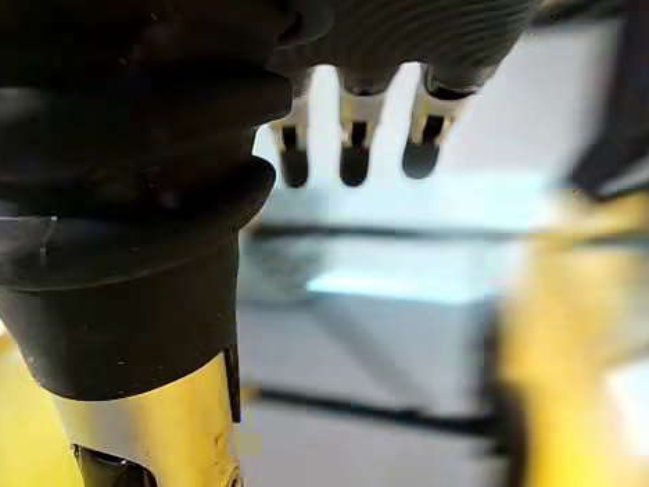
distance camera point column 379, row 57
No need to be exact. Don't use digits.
ten centimetres
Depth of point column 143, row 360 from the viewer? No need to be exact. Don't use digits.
seven centimetres
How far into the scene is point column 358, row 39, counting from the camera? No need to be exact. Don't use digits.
nine centimetres
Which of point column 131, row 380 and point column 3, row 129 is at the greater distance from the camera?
point column 131, row 380
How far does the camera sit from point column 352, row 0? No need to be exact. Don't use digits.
eight centimetres
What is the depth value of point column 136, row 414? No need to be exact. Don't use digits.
seven centimetres
